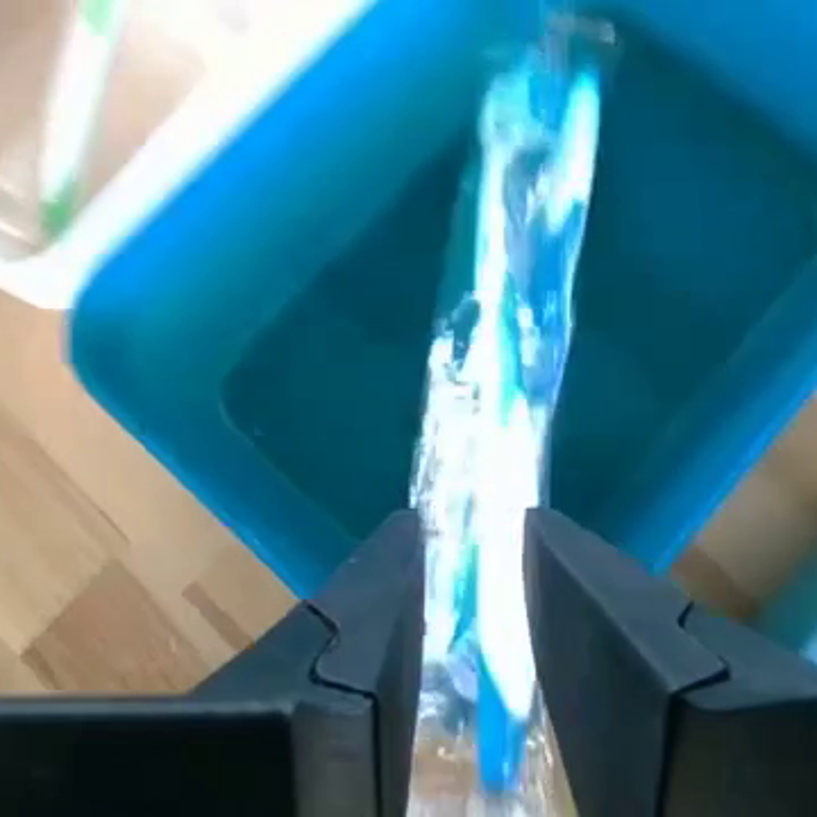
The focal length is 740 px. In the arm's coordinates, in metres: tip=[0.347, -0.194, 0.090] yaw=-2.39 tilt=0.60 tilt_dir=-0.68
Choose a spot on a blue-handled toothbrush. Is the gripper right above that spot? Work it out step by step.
Blue-handled toothbrush: at (511, 386)
Going straight down, the gripper lands at: (486, 544)
Offset right in the image ≈ 0.007 m
Offset up in the image ≈ 0.032 m
Image right, in the arm's axes = (cos(yaw), sin(yaw)) = (cos(-2.39), sin(-2.39)) = (-0.731, -0.683)
Image up, in the arm's axes = (-sin(yaw), cos(yaw)) = (0.683, -0.731)
Move = offset right * image right + offset up * image up = 0.007 * (-0.731, -0.683) + 0.032 * (0.683, -0.731) = (0.017, -0.028) m
Goal = tip + move = (0.347, -0.194) + (0.017, -0.028) = (0.364, -0.222) m
Length of the move = sqrt(0.017^2 + (-0.028)^2) = 0.033 m
Lined up (within 0.02 m)? 0.033 >= 0.02, so no
